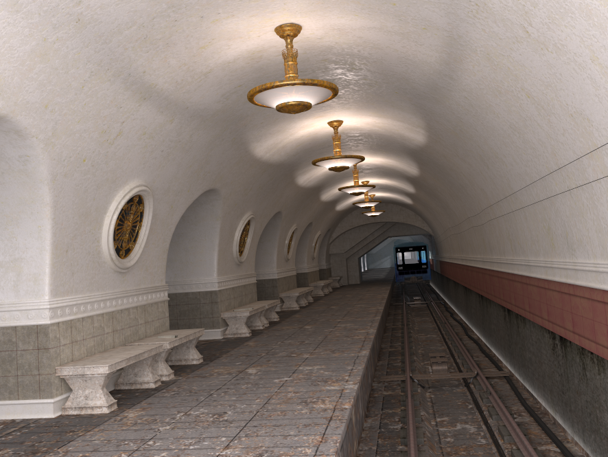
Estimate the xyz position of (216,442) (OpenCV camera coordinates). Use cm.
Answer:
(-73, 177, 508)

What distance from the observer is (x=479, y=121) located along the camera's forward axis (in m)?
7.87

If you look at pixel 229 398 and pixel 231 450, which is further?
pixel 229 398

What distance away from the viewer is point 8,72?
16.0 feet

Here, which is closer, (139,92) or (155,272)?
(139,92)

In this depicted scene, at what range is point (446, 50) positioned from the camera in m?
6.31

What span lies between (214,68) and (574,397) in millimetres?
5948

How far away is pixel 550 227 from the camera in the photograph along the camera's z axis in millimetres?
7387

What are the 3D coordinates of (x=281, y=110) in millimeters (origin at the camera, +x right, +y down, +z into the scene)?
(-245, -1289, 6657)

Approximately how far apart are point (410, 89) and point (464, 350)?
7.24m

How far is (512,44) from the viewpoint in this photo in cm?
512

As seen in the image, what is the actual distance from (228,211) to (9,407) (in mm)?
6484

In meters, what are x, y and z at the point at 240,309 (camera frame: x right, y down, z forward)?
(-1.32, 1.69, 12.72)

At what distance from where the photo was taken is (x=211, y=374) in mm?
8261

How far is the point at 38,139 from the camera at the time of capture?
5720mm

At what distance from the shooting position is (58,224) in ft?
21.5

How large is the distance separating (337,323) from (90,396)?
774cm

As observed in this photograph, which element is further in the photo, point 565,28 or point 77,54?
point 77,54

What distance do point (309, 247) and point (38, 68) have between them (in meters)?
19.7

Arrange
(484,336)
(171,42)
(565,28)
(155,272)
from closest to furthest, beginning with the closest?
(565,28) → (171,42) → (155,272) → (484,336)

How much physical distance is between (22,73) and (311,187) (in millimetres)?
13221

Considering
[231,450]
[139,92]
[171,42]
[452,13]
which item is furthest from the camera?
[139,92]

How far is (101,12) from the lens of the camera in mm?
5087
